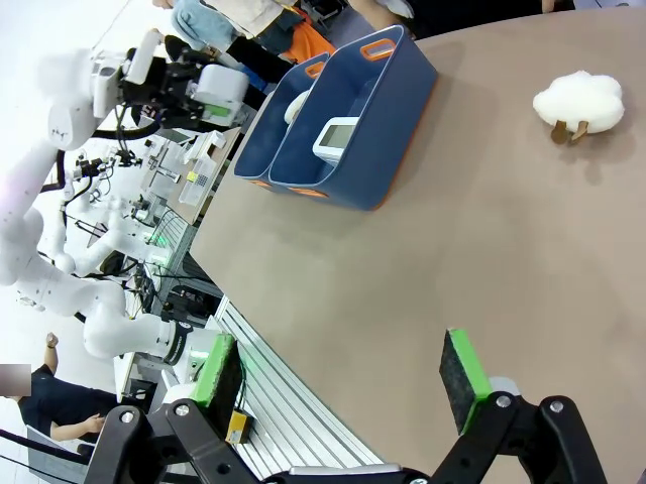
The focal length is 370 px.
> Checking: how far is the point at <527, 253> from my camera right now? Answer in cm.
About 29.6 centimeters.
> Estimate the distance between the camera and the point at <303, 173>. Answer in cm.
About 60.4 centimeters.
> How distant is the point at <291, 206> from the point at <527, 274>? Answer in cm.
About 47.0 centimeters.
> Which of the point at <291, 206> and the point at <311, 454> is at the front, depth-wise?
The point at <311, 454>.
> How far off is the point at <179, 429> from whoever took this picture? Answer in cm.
About 8.4 centimeters.
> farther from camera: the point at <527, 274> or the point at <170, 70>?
The point at <170, 70>.
